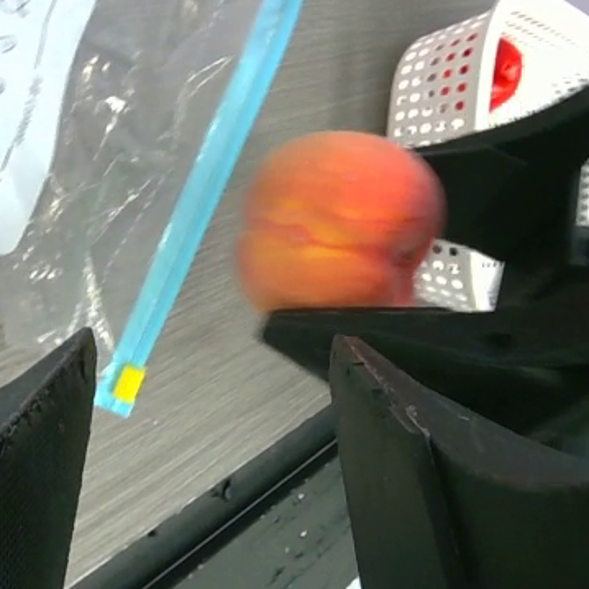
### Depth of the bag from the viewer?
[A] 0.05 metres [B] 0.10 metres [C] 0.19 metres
[C]

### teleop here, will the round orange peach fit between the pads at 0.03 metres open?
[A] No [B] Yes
[A]

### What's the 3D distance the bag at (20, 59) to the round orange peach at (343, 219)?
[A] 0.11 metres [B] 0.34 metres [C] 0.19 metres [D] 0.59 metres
[A]

